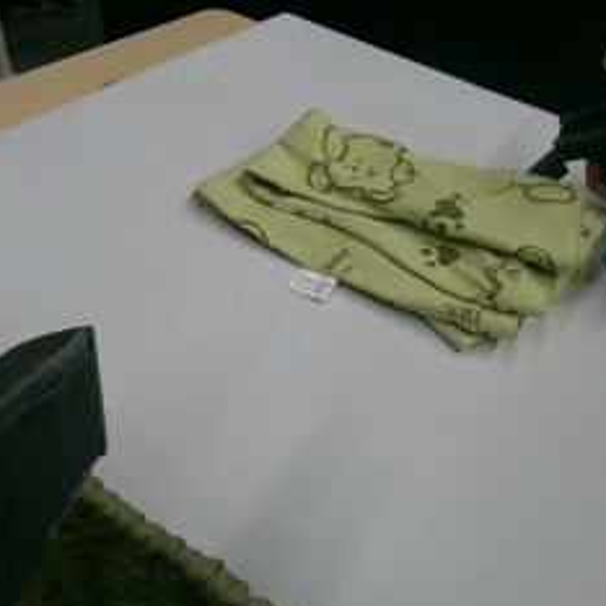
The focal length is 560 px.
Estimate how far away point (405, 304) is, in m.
0.334
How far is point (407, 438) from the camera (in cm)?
28.3
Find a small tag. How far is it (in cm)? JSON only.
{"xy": [312, 283], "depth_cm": 34.5}
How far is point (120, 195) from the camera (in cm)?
37.9
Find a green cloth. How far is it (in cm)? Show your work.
Position in the image: (459, 239)
Endpoints: (211, 179), (577, 284)
Apparent size = √((577 − 211)² + (284 − 179)²) = 381 px
True size ≈ 25.6 cm
Distance = focal length × true size ÷ apparent size = 560 × 25.6 ÷ 381 = 37.6 cm
